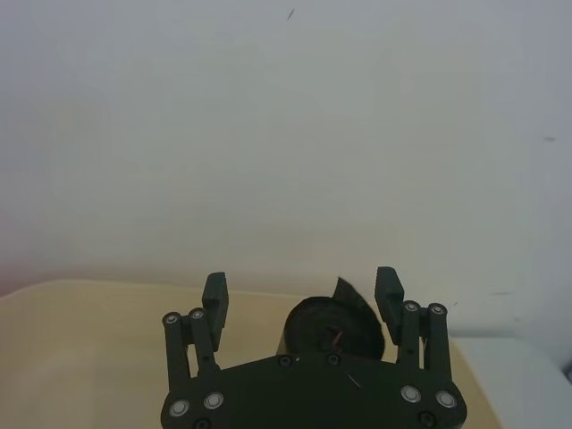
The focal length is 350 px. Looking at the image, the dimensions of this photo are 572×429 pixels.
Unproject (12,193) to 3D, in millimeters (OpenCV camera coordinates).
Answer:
(-195, -15, 247)

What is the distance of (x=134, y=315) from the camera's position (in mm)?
281

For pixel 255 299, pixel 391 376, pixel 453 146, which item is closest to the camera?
pixel 391 376

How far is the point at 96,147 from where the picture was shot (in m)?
0.22

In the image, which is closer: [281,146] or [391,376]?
[391,376]

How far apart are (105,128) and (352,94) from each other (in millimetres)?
151

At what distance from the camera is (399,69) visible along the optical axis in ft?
0.62

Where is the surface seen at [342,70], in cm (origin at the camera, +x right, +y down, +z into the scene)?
(3.0, -7.8, 19.0)

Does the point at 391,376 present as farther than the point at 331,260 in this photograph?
No

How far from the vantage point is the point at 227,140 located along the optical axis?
0.22 meters

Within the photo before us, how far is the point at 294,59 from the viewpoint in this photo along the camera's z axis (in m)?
0.19

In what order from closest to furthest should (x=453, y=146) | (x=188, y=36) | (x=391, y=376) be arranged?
(x=391, y=376) < (x=188, y=36) < (x=453, y=146)

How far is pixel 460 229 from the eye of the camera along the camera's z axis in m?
0.25

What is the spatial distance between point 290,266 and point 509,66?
19.4 centimetres

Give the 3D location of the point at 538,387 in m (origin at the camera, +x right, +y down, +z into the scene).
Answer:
(0.206, 0.143, 0.287)

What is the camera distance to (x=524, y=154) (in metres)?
0.21

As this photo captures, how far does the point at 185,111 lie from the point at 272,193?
76 mm

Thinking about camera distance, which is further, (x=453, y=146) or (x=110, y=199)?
(x=110, y=199)

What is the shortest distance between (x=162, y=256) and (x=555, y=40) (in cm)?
28.7

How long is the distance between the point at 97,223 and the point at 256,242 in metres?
0.12

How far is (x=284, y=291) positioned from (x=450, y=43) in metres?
0.21

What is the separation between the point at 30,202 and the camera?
0.25 meters

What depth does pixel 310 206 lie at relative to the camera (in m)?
0.24
